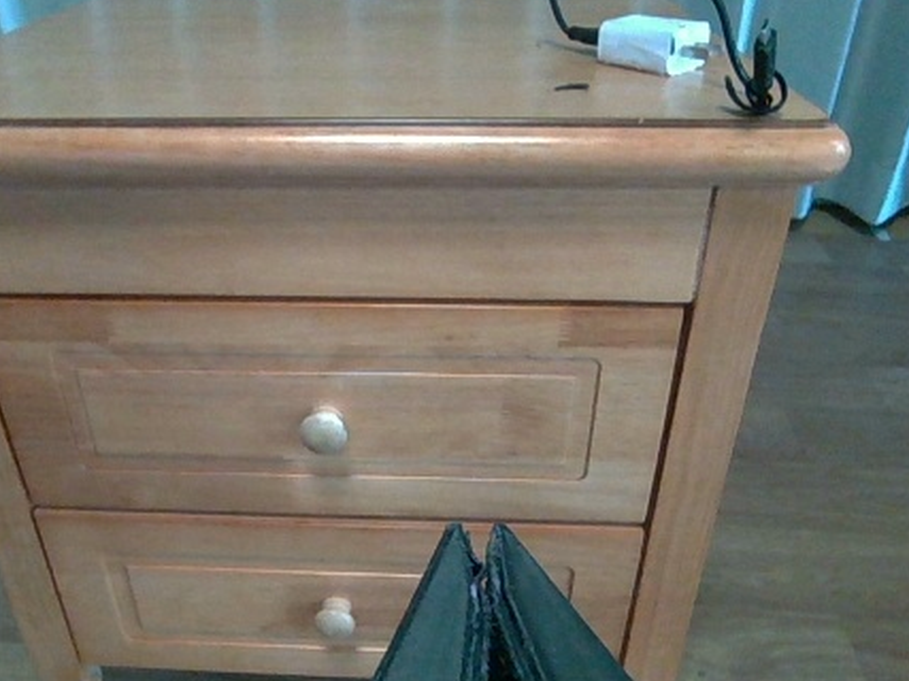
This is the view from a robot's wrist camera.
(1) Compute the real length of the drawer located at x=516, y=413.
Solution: Around 366 millimeters.
